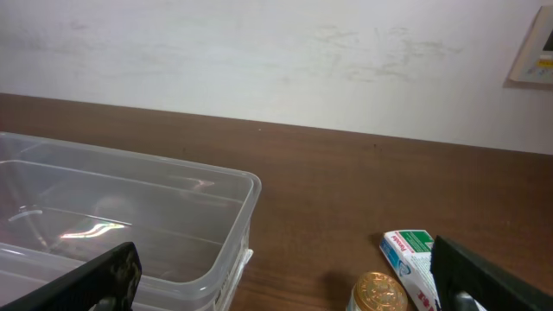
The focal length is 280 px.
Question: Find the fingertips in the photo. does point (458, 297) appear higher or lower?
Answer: Lower

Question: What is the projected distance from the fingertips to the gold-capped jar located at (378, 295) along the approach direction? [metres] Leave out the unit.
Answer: 0.083

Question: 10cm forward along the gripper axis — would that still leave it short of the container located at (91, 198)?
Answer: Yep

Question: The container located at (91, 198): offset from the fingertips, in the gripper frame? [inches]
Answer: left: 8.6, then down: 4.5, then forward: 8.1

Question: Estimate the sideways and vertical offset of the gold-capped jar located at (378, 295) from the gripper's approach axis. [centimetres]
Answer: right: 8.2, then down: 12.1

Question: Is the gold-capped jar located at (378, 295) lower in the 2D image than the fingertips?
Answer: Yep

